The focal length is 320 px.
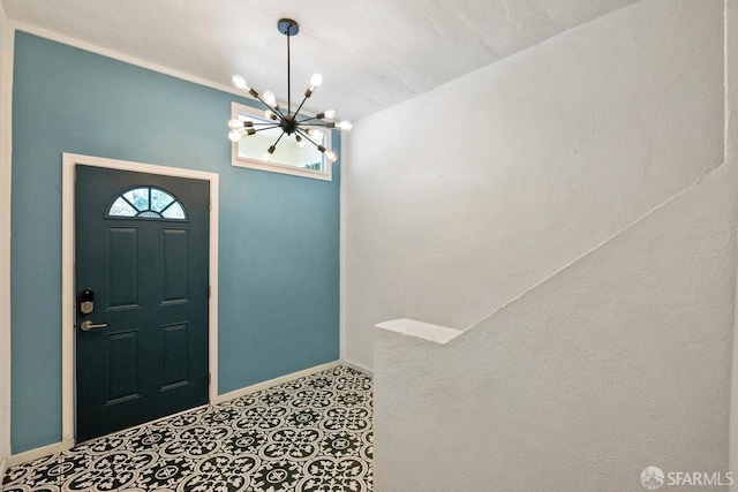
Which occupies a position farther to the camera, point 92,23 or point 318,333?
point 318,333

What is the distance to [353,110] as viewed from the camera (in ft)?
12.2

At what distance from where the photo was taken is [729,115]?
75 centimetres

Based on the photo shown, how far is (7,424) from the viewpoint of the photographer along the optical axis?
2.23 meters

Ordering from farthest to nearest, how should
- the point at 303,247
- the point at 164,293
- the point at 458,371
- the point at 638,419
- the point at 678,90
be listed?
the point at 303,247
the point at 164,293
the point at 678,90
the point at 458,371
the point at 638,419

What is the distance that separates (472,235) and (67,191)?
3241 mm

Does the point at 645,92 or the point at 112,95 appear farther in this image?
the point at 112,95

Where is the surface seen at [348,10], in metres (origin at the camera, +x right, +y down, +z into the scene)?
(-0.13, -1.57, 2.14)

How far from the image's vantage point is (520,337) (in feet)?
3.64

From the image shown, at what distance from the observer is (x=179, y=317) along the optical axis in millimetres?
2945

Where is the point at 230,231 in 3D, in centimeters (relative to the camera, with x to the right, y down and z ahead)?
(-141, -15, 325)

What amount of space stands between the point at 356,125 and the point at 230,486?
370 cm

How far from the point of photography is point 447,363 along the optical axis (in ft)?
4.36

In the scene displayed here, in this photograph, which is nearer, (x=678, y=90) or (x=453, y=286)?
(x=678, y=90)

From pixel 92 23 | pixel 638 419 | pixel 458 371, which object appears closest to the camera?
pixel 638 419

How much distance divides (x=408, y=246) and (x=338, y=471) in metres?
2.07

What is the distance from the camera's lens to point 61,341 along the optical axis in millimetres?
2414

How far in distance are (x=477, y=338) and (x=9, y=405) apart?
3189 mm

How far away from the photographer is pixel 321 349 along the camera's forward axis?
4000 millimetres

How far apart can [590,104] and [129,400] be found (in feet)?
13.9

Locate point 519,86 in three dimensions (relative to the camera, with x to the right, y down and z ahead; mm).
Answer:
(1216, -1286, 2594)

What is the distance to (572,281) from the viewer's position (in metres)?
1.00

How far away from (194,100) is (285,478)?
3.22 meters
